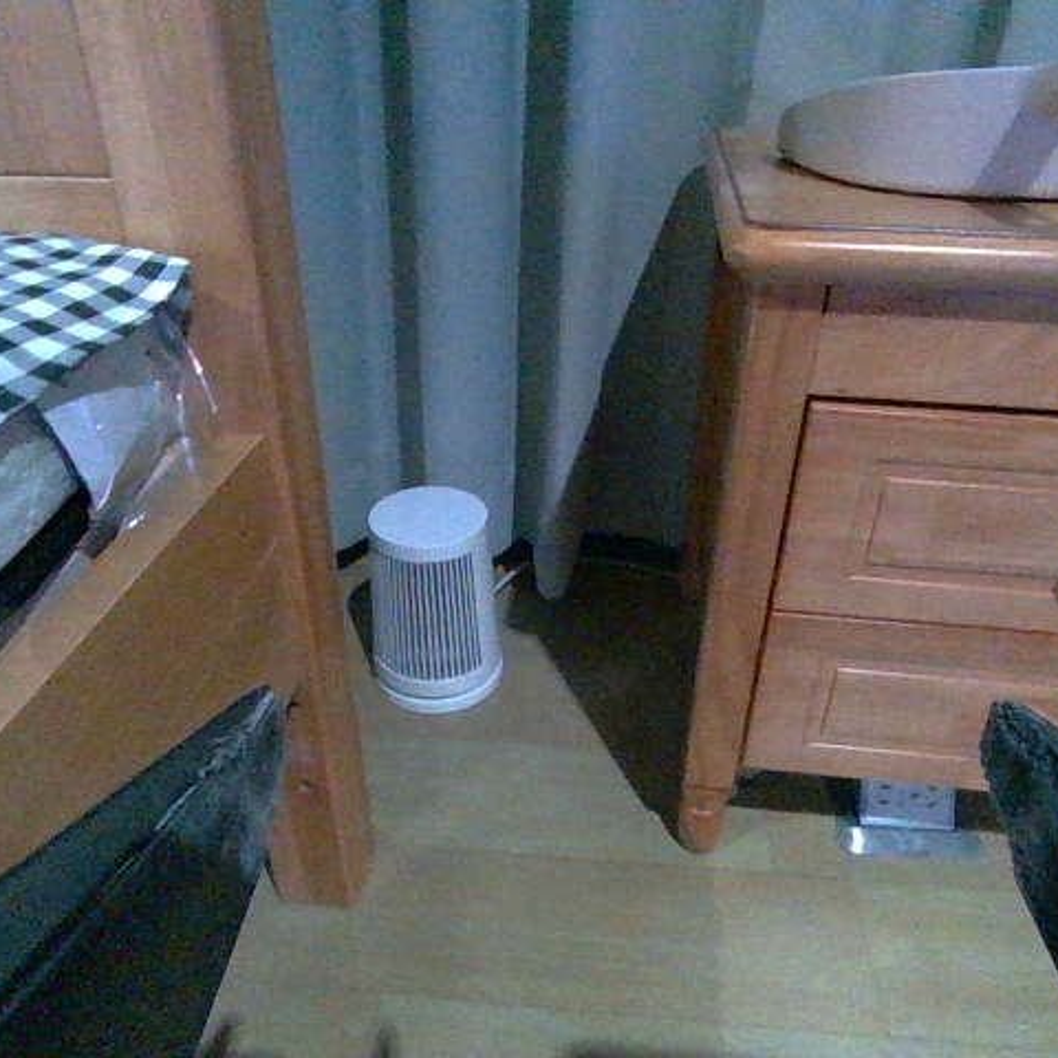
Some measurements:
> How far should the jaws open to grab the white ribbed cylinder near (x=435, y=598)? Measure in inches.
4.6 inches
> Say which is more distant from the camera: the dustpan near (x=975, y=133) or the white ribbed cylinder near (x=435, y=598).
the white ribbed cylinder
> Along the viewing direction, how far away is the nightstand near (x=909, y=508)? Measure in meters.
0.491 meters
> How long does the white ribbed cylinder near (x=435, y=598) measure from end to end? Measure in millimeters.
226 millimeters
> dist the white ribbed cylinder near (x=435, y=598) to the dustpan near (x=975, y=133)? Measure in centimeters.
55.7 centimeters
